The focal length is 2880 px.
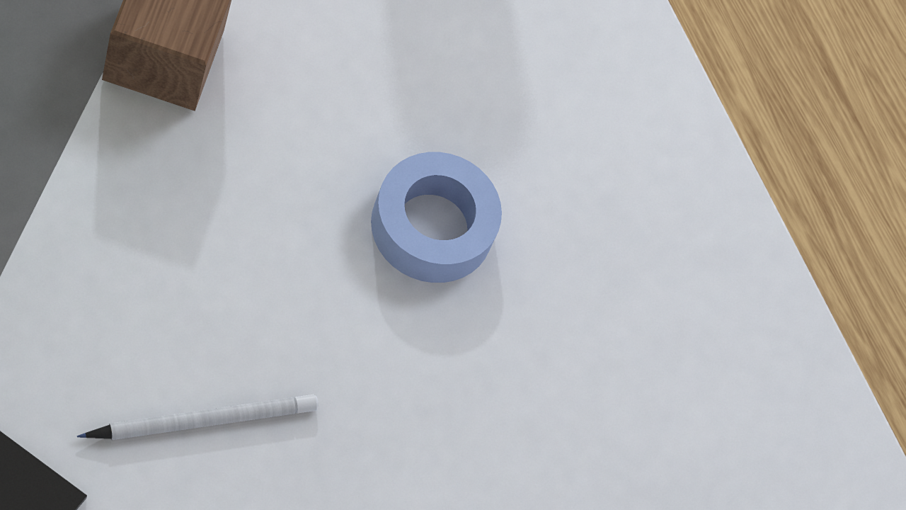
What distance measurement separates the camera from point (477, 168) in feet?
4.178

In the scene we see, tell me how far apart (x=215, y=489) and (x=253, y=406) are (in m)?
0.039

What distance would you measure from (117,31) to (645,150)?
0.818ft

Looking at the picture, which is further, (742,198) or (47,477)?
(742,198)

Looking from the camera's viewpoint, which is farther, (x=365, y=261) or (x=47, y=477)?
(x=365, y=261)

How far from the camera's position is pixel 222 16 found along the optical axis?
1254mm

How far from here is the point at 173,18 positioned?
1247mm

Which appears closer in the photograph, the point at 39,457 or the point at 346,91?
the point at 39,457

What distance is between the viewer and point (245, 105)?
4.220 feet

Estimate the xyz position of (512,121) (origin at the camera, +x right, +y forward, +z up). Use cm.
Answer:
(2.7, 131.0, 6.1)

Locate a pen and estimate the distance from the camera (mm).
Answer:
(204, 418), 1209 mm

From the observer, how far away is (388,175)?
126.3 centimetres

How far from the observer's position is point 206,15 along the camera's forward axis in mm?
1251

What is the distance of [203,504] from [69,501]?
0.183ft

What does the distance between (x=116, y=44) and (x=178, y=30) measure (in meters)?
0.028

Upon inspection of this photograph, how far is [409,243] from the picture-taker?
1.250 m

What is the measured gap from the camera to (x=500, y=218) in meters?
1.265

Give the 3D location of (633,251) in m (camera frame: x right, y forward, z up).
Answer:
(0.081, 1.293, 0.002)
